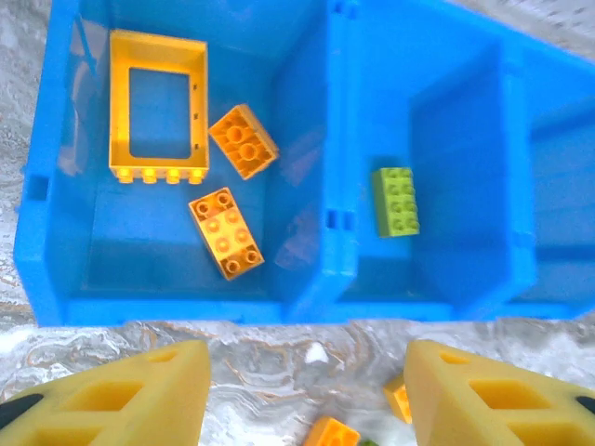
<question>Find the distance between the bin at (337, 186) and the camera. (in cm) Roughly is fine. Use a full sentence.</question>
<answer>In camera coordinates, the bin at (337, 186) has a depth of 21 centimeters.</answer>
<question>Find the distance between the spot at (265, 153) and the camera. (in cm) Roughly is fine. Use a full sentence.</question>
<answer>In camera coordinates, the spot at (265, 153) has a depth of 29 centimeters.</answer>
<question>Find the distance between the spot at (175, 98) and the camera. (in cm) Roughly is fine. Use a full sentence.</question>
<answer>In camera coordinates, the spot at (175, 98) has a depth of 29 centimeters.</answer>
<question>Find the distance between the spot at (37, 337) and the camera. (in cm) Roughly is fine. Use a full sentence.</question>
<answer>In camera coordinates, the spot at (37, 337) has a depth of 24 centimeters.</answer>
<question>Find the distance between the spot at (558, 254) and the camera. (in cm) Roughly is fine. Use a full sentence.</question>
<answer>In camera coordinates, the spot at (558, 254) has a depth of 38 centimeters.</answer>
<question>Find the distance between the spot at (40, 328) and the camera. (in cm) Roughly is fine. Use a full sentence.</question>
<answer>In camera coordinates, the spot at (40, 328) has a depth of 24 centimeters.</answer>
